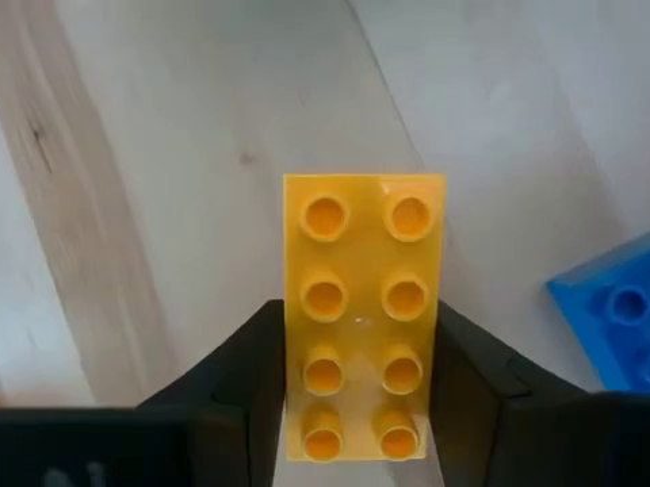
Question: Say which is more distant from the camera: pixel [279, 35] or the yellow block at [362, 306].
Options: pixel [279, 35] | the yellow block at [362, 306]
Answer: pixel [279, 35]

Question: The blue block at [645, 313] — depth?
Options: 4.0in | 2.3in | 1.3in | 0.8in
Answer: 4.0in

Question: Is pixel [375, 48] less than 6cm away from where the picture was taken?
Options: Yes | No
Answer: No

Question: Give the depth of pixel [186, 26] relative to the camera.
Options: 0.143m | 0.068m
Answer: 0.143m

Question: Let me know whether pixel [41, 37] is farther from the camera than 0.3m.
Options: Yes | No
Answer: No

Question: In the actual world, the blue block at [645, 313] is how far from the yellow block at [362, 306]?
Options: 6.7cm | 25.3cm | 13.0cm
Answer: 6.7cm

